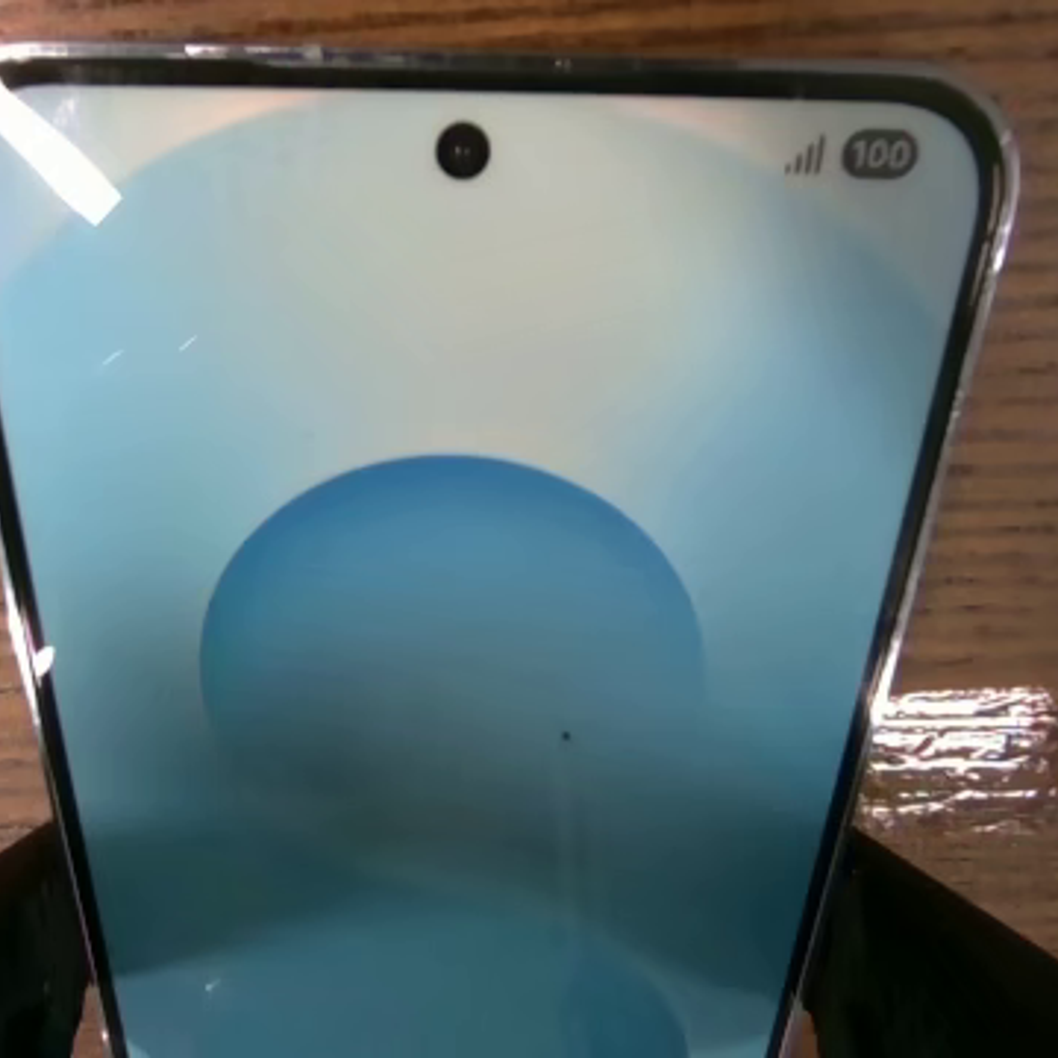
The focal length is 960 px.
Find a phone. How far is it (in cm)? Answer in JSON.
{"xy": [465, 342], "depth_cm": 6.5}
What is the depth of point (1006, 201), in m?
0.069
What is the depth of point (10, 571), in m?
0.073
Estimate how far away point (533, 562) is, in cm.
7.1
